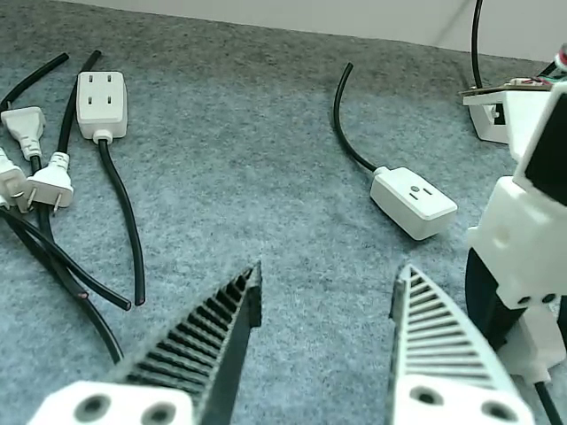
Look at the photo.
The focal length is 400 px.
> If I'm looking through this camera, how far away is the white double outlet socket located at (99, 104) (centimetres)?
26.4 centimetres.
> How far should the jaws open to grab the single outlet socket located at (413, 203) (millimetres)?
33 millimetres.
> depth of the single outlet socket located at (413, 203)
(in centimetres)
24.0 centimetres.
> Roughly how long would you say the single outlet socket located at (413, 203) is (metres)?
0.056 metres.
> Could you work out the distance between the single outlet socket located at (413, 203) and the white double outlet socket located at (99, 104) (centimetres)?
21.0 centimetres.
